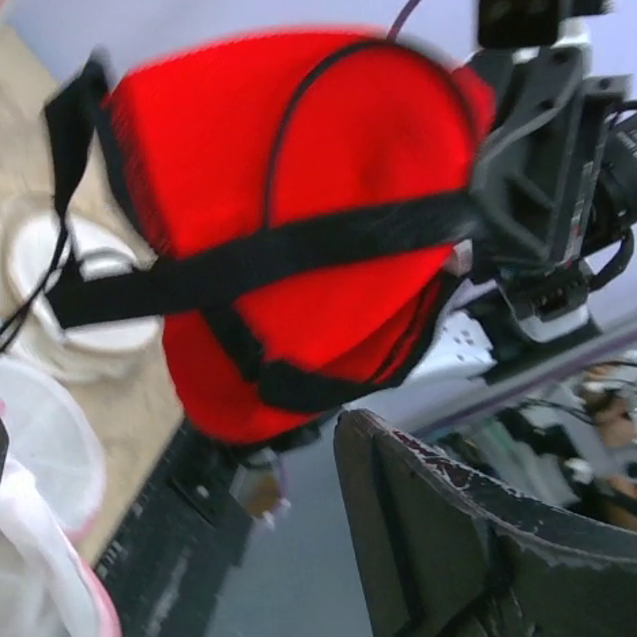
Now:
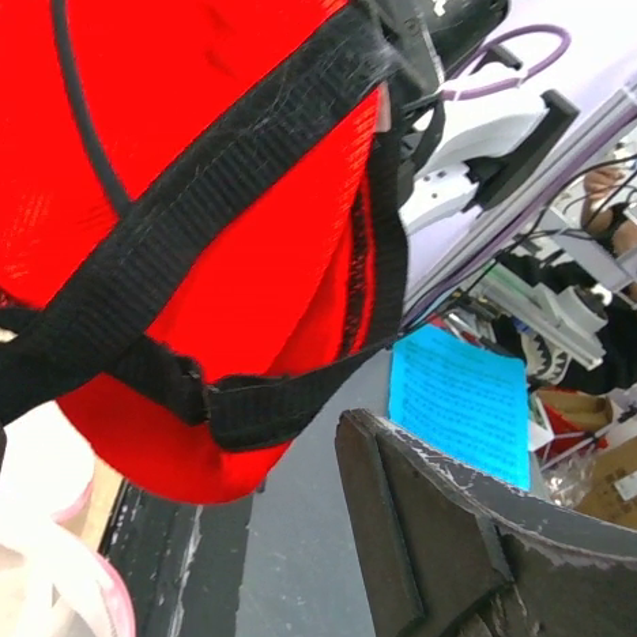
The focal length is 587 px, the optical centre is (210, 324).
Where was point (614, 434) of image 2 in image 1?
hidden
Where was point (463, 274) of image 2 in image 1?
[467, 418]
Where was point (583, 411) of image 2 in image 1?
hidden
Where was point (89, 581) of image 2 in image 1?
[88, 609]
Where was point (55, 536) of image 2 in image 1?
[71, 558]
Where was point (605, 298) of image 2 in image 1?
[580, 475]
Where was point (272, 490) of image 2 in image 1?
[246, 570]
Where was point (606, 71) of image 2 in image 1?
out of view
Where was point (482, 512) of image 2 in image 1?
on the gripper
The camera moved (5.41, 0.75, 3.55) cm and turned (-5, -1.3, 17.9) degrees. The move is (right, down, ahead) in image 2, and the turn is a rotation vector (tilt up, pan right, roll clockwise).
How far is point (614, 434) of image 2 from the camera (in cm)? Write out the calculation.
In image 1: hidden, so can't triangulate
Estimated depth ~ 233.6 cm
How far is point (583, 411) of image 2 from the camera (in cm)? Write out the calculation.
In image 1: hidden, so can't triangulate
Estimated depth ~ 234.8 cm
